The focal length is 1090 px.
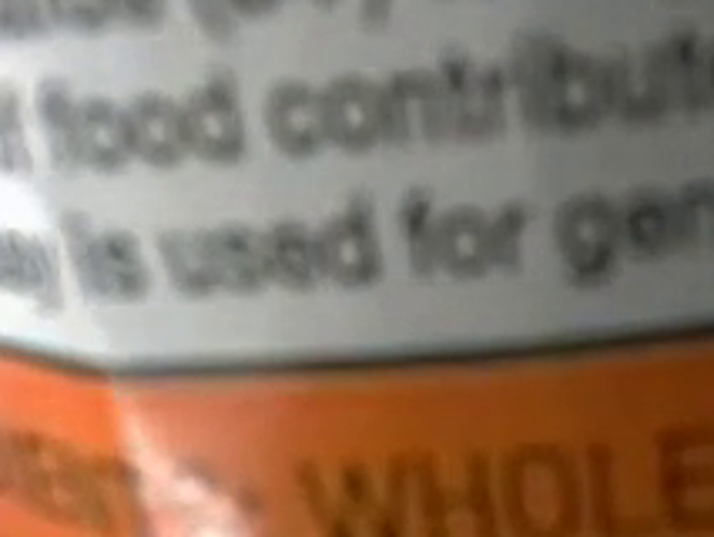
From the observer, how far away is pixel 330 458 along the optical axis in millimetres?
45

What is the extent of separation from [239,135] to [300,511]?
16 millimetres

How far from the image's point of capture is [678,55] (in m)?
0.04

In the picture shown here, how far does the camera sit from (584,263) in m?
0.04

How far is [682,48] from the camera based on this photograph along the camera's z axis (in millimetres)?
39

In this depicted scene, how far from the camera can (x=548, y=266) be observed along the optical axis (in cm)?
4.2

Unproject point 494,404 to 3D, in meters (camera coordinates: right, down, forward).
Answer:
(0.006, 0.005, 0.043)

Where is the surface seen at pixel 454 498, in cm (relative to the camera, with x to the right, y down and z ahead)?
(0.4, 0.9, 4.4)

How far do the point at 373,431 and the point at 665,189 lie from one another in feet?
0.05

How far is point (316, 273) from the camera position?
0.144ft

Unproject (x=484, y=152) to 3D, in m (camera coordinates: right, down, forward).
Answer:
(0.005, -0.004, 0.041)

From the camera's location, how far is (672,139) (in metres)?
0.04

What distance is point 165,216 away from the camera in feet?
0.15

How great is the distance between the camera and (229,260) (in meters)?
0.04
